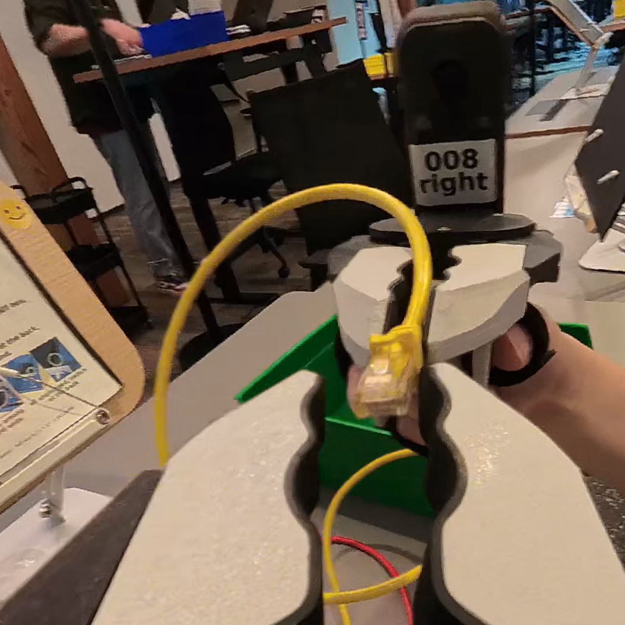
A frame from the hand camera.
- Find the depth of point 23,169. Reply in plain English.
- That's 3.04 meters.
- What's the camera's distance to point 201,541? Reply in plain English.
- I'd say 0.08 meters.
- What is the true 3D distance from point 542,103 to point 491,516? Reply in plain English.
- Just about 2.51 meters.
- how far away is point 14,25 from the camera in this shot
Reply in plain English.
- Roughly 5.00 meters.
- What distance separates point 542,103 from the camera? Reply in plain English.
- 2.28 meters or so.
